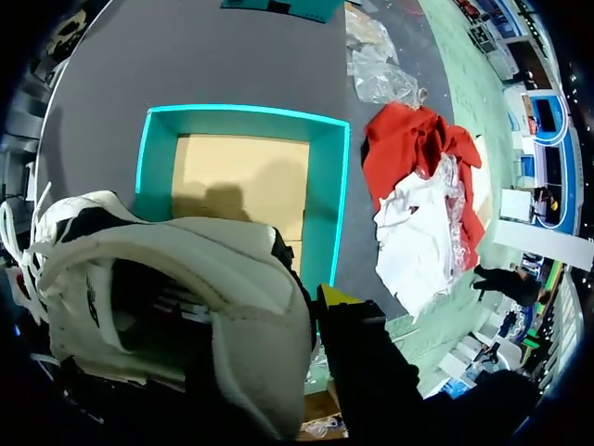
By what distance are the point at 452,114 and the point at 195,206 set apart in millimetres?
2707

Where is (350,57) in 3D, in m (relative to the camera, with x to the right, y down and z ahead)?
(0.394, -1.261, 1.178)

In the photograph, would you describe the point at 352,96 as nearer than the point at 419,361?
Yes

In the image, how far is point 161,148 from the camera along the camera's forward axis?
245 mm

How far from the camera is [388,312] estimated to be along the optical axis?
1650 millimetres

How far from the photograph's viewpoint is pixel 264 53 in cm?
33.7

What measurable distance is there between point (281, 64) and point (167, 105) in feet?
0.88

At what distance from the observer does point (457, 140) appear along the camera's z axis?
1248mm

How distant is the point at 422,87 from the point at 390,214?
143.1cm

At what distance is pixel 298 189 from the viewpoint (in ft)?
1.31

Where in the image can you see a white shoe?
[187, 308]

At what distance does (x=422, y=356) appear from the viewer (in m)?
2.26

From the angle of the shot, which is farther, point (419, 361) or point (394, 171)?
point (419, 361)

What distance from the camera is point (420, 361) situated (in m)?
2.30

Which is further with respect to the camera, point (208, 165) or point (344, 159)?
point (208, 165)

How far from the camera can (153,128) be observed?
0.20 metres

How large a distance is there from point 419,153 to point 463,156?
0.47 meters

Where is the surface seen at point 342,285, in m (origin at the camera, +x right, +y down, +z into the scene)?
(0.319, 0.549, 1.420)
